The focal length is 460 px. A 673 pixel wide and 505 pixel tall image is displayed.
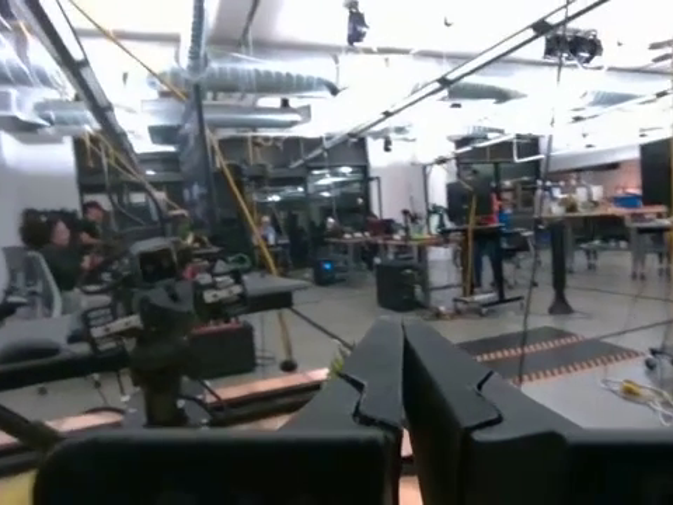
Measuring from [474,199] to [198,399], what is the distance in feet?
14.370

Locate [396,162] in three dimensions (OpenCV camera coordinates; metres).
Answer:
(0.763, -1.149, 5.770)

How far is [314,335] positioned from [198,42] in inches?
108.40

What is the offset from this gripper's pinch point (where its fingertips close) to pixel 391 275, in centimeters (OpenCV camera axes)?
(63.3, 25.2, 517.4)

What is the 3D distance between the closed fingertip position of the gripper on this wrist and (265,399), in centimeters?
71.5

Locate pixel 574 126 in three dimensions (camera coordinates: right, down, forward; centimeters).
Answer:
(285.9, -150.9, 530.2)

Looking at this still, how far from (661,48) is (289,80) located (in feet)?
12.891

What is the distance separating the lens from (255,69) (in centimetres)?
456.8

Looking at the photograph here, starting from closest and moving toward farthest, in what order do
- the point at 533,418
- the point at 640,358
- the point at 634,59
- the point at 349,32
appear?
the point at 533,418, the point at 640,358, the point at 349,32, the point at 634,59

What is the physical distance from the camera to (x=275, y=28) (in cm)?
425.5

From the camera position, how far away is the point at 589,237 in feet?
19.791

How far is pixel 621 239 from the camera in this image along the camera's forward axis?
6024 mm

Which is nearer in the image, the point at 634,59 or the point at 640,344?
the point at 640,344

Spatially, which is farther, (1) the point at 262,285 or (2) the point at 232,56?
(2) the point at 232,56

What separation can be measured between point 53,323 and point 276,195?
4.628 metres

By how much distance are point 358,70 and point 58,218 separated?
316.9 centimetres

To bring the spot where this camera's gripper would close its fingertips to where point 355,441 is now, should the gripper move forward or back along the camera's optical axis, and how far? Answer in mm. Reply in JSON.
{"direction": "back", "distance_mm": 74}

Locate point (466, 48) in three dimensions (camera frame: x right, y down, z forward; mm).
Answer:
(1373, -2155, 4734)

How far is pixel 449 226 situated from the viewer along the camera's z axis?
4.936 metres

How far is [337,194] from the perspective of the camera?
5.910 meters

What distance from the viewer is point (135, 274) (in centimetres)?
55.8

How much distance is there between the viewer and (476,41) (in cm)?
460.3

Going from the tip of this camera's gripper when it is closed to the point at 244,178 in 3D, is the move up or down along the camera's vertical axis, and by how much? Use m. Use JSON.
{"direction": "up", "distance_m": 0.261}

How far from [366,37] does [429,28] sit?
24.44 inches

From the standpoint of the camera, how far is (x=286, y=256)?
5.888m

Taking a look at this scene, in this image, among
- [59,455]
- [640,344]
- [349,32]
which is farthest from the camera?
[349,32]

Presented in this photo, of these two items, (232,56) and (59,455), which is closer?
(59,455)
